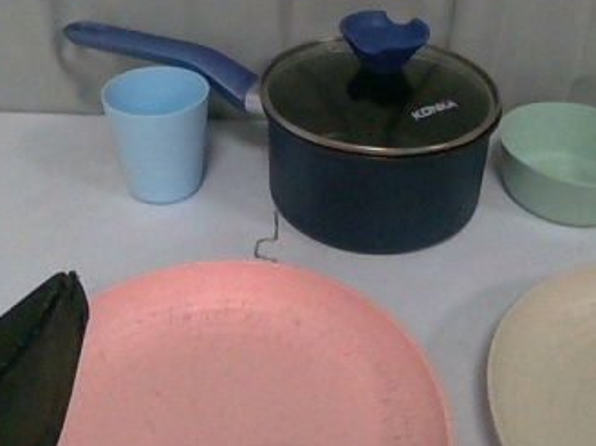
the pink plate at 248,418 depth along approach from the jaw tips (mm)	175
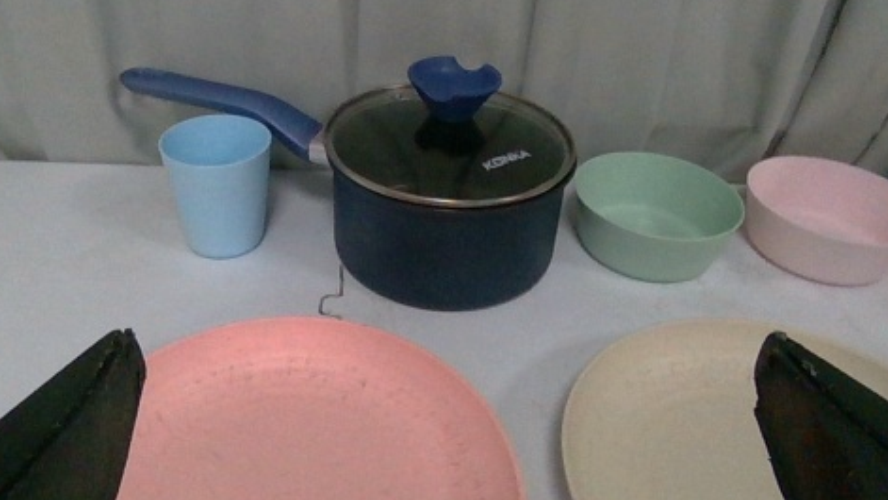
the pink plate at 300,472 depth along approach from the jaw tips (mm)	181
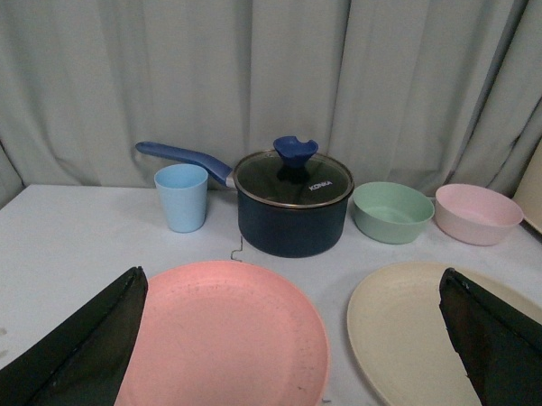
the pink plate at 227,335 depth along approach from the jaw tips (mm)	181
